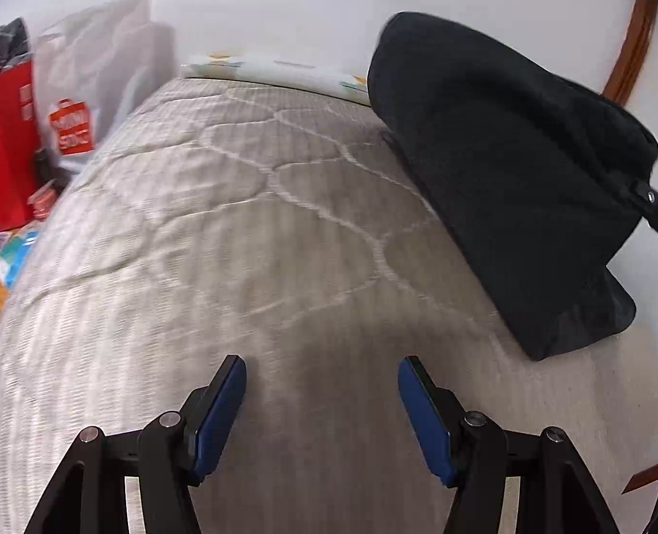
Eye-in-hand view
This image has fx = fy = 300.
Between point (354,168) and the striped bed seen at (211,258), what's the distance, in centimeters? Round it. 17 centimeters
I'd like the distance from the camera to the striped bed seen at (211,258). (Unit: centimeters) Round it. 15 centimeters
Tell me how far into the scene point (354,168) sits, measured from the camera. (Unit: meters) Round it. 0.27 meters
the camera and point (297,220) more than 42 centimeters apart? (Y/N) N
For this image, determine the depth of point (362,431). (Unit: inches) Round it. 4 inches
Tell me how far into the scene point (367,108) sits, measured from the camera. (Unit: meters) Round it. 0.45 meters
